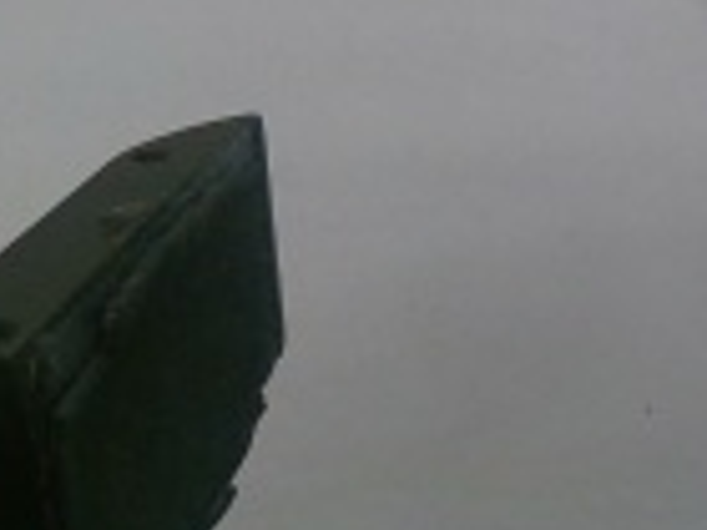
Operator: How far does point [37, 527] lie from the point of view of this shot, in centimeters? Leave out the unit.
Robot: 7.2
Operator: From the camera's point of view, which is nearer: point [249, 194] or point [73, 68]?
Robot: point [249, 194]
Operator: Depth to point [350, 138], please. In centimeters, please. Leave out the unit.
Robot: 20.8
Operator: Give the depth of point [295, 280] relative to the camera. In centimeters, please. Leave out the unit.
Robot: 19.2
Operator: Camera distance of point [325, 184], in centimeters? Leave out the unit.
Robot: 20.3
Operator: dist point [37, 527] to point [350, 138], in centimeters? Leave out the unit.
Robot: 14.3
